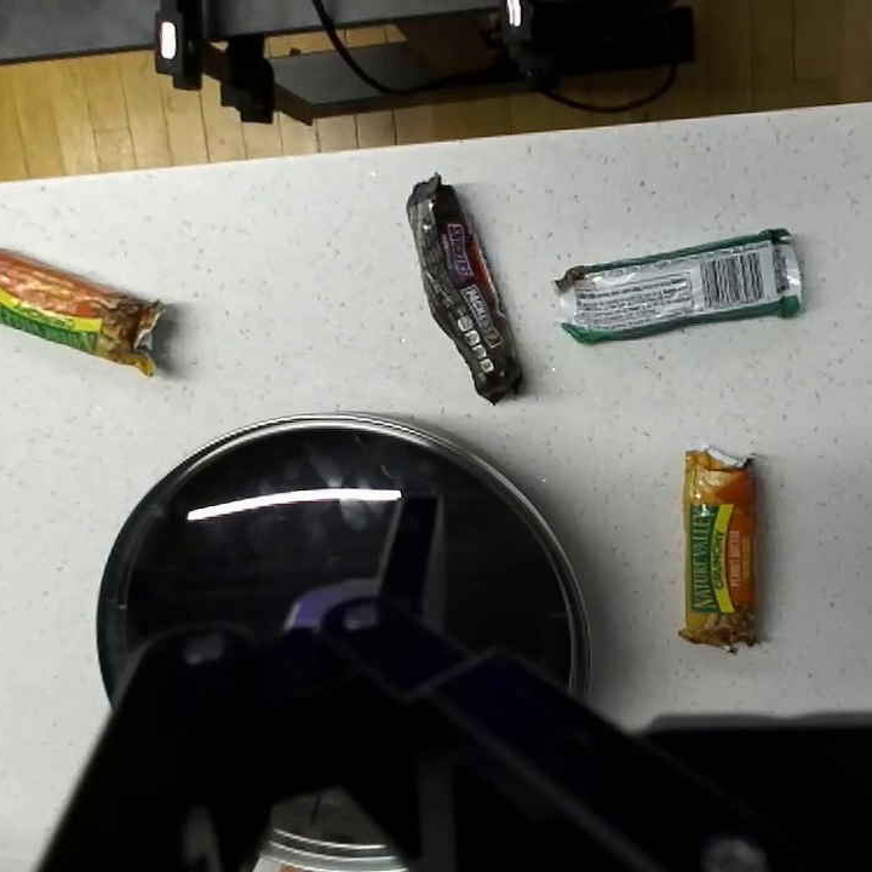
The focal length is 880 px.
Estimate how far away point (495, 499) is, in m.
0.531
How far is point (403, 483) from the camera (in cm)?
52.8
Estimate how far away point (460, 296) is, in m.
0.482
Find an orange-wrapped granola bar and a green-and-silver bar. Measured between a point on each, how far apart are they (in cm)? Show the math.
Orange-wrapped granola bar: at (51, 304), depth ≈ 49.9 cm
Green-and-silver bar: at (682, 288), depth ≈ 47.3 cm
Difference in the image plane ≈ 35.1 cm
Depth difference = 49.9 − 47.3 = 2.6 cm
Straight-line distance = √(difference in the image plane² + depth difference²) = √(35.1² + 2.6²) = 35.2 cm
